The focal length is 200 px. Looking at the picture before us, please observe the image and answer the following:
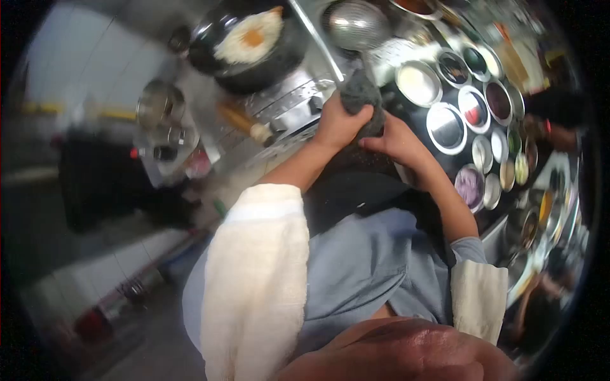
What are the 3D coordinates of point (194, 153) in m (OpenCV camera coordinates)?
(-0.482, -0.130, 0.831)

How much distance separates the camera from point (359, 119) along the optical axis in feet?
0.998

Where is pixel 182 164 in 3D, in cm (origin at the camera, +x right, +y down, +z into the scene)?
(-57.9, -8.4, 86.7)

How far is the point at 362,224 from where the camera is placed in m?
0.236

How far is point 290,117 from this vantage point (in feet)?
2.086

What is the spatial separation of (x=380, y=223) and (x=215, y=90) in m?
0.823

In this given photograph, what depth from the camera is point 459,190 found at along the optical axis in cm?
47.6

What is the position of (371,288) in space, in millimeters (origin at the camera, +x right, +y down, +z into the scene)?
(71, 103, 156)

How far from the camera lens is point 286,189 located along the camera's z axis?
0.754 ft

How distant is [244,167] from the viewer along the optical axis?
88.3 centimetres

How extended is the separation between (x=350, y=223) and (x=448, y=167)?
656 mm

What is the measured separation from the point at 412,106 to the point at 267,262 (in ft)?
3.153

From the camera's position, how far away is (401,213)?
0.252 metres

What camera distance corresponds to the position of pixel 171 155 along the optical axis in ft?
2.733

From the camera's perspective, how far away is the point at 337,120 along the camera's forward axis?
306 mm
